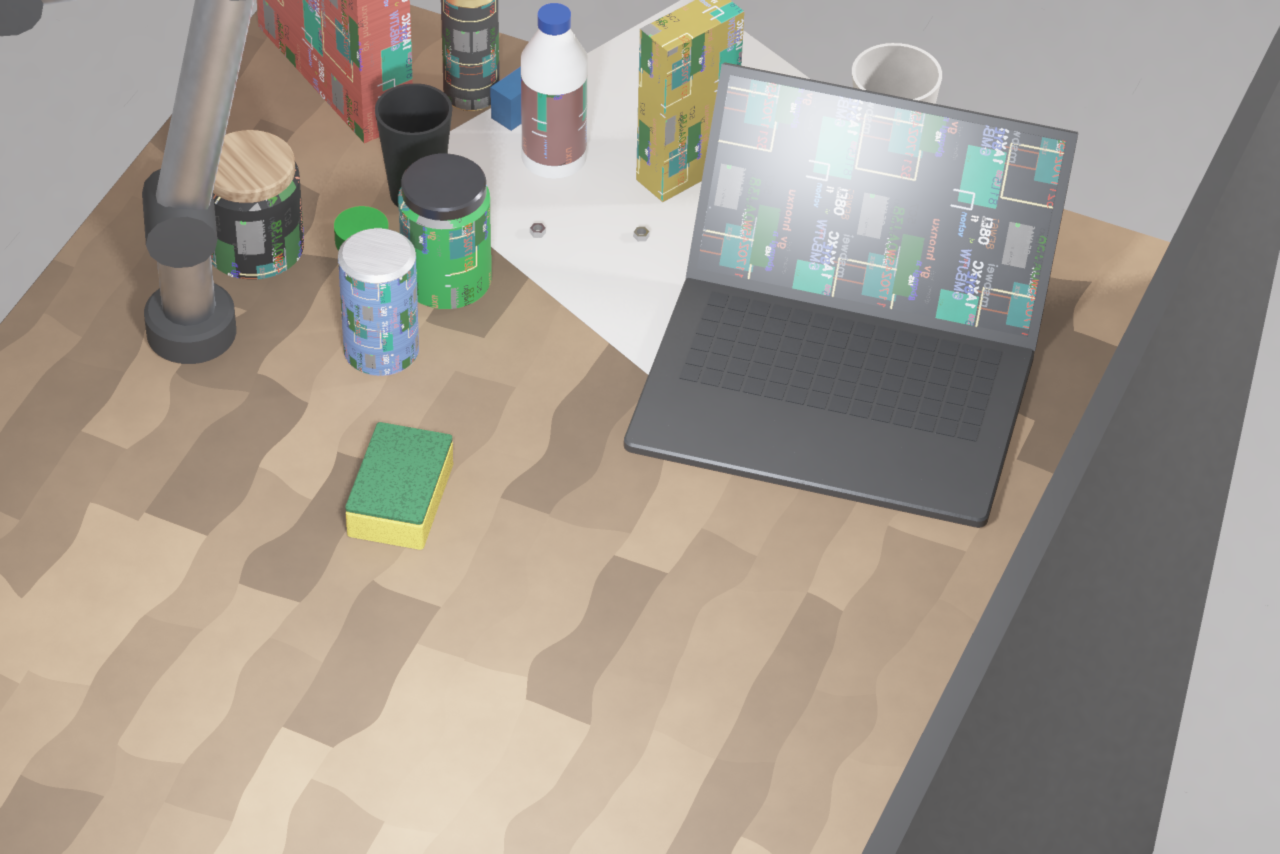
distance from camera to the jar at (257, 206) in m? Just the number.
3.09
Depth estimate for the box at (682, 91), please. Give it in m. Just the number.
3.15
Give me the depth of the can at (379, 302). Give it in m. Just the number.
3.01
